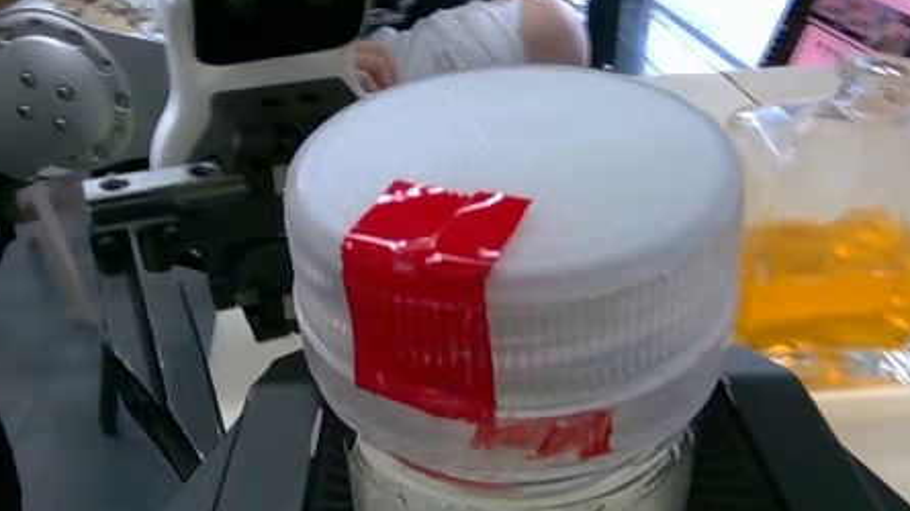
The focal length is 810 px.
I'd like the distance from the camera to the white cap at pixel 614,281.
0.056 metres.
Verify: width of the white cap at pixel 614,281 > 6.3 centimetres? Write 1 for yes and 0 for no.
0
